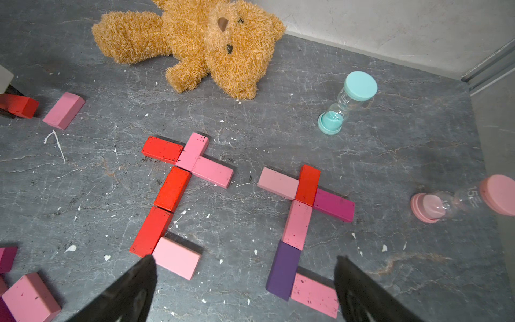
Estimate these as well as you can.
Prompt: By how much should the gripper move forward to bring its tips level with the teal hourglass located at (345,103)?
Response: 0.219 m in the pointing direction.

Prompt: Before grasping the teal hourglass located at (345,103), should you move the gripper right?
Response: Yes.

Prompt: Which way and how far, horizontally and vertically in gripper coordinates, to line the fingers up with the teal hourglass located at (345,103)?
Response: Move 0.146 m right and 0.039 m up.

